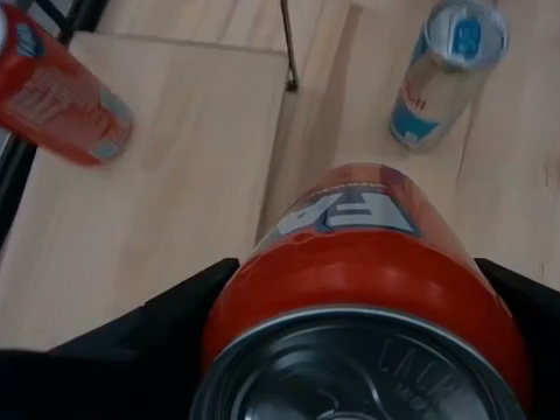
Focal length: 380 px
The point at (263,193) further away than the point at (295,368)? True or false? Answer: true
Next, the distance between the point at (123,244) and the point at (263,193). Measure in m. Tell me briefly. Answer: roughly 0.113m
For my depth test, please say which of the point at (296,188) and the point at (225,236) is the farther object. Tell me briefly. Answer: Probably the point at (296,188).
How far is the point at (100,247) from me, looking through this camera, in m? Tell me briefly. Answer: Approximately 0.302m.
